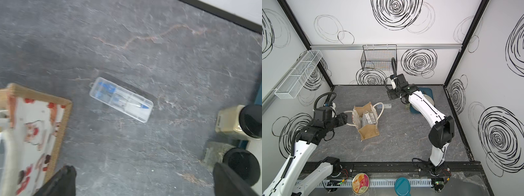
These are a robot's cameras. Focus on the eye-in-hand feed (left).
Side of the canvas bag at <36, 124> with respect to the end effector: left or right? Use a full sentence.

To bring the tool in line with the canvas bag at <36, 124>, nudge it left.

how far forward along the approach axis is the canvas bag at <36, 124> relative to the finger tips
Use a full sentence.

The fingertips would draw even with the canvas bag at <36, 124> after a forward move of 5.2 in.

